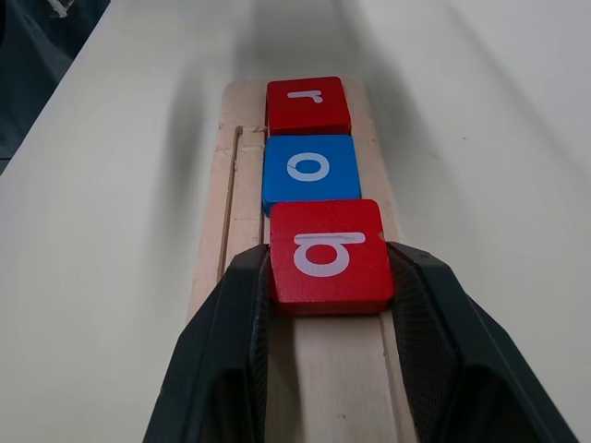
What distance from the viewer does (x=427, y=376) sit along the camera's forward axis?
0.070m

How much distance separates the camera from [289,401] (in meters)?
0.086

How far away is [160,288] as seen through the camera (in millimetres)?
118

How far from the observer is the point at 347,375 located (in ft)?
0.284

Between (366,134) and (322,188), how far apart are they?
0.134 feet

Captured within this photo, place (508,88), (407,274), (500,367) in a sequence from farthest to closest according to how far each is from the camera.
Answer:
1. (508,88)
2. (407,274)
3. (500,367)

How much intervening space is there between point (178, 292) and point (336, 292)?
2.20 inches

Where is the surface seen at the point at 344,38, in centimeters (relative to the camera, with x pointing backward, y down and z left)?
(-20.0, -10.1, -3.0)

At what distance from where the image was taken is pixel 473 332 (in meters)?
0.064

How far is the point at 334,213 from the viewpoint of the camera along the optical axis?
10.0 cm

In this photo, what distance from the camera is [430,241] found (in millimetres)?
121

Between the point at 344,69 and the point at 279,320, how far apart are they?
0.139m

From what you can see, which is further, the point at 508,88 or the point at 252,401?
the point at 508,88

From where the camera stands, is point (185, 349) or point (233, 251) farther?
point (233, 251)

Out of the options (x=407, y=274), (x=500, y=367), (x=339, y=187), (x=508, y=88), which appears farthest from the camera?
(x=508, y=88)

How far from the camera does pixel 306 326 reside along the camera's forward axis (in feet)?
0.303

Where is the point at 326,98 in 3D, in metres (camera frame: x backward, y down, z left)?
(-0.136, -0.046, -0.013)

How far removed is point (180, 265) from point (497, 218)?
10.9 centimetres

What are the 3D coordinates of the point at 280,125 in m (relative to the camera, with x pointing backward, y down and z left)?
(-0.128, -0.033, 0.004)

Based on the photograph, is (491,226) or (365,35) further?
(365,35)

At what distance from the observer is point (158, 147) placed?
157mm

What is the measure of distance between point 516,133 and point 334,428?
136 millimetres

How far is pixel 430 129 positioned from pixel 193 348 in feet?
0.432
